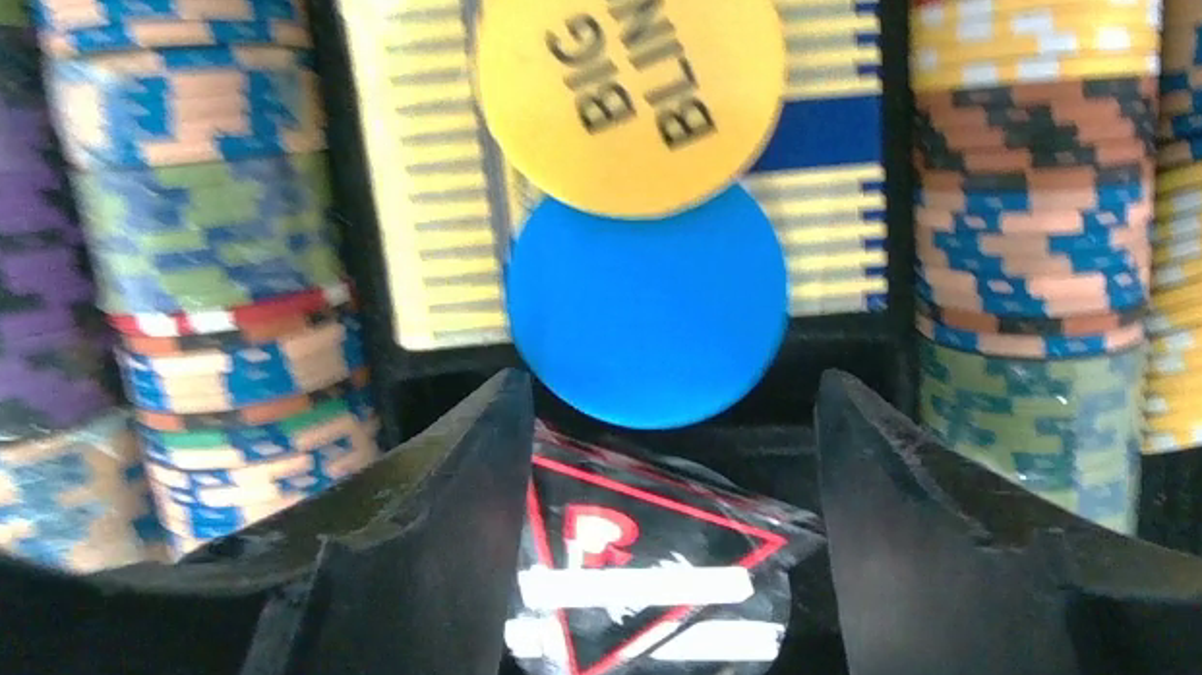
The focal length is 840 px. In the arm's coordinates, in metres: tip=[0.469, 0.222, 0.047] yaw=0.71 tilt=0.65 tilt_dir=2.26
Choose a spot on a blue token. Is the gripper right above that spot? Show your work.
Blue token: pixel (645, 298)
Going straight down, the gripper lands at: (675, 382)
Offset right in the image ≈ -0.006 m
Offset up in the image ≈ 0.017 m
Image right, in the arm's axes = (cos(yaw), sin(yaw)) = (cos(0.71), sin(0.71)) = (0.758, 0.652)
Image up, in the arm's axes = (-sin(yaw), cos(yaw)) = (-0.652, 0.758)
Move = offset right · image right + offset up · image up = -0.006 · (0.758, 0.652) + 0.017 · (-0.652, 0.758) = (-0.016, 0.009) m
New position = tip + move = (0.469, 0.222) + (-0.016, 0.009) = (0.453, 0.231) m
Length of the move = √((-0.016)² + 0.009²) = 0.018 m
Lined up (within 0.02 m)? 0.018 < 0.02, so yes
